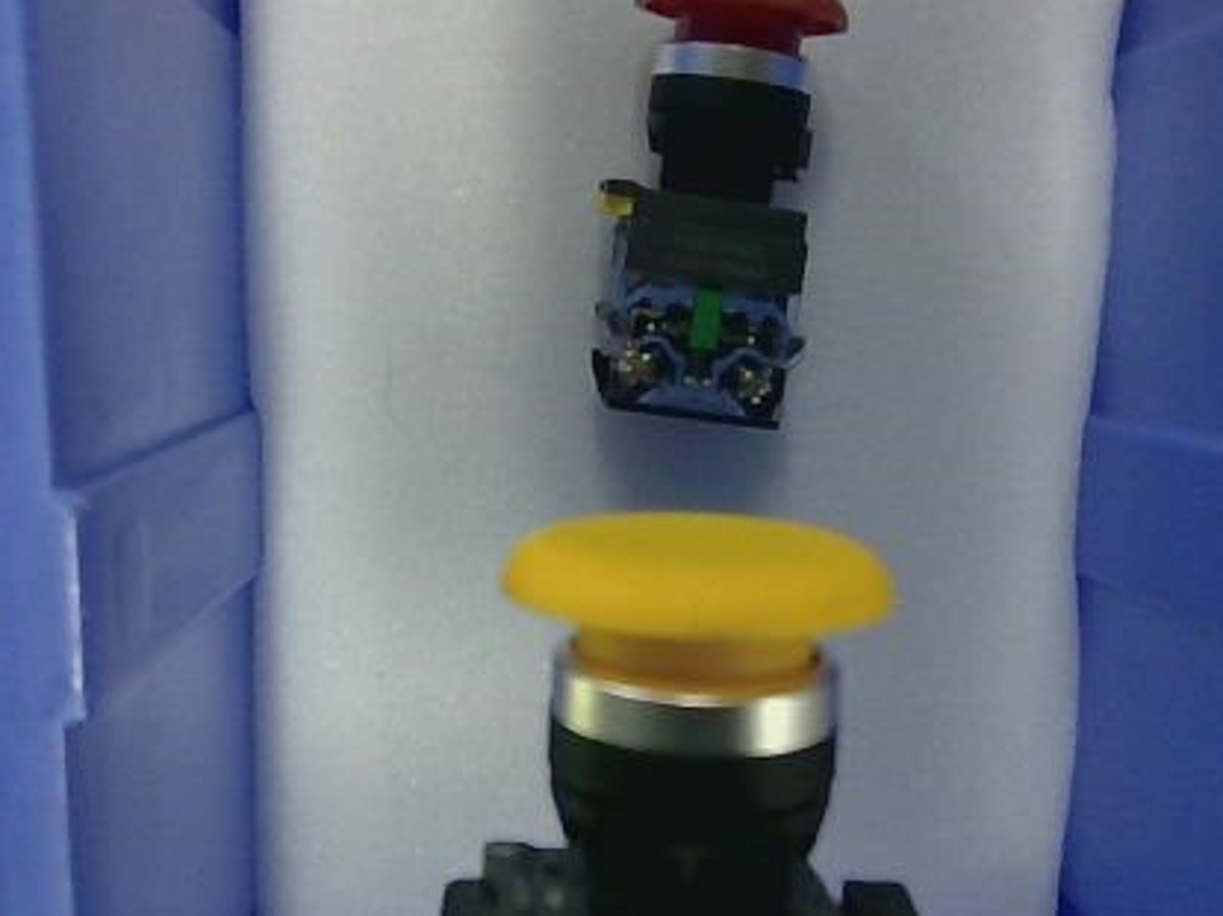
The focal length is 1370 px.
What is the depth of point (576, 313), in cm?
28.9
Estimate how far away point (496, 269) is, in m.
0.287
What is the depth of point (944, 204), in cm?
28.9
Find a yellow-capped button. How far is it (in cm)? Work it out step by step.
Position in the image: (708, 602)
Endpoints: (503, 588), (880, 617)
Apparent size = √((880 − 503)² + (617 − 588)²) = 378 px
Real size ≈ 4.1 cm
Depth = focal length × real size ÷ apparent size = 1370 × 4.1 ÷ 378 = 14.9 cm
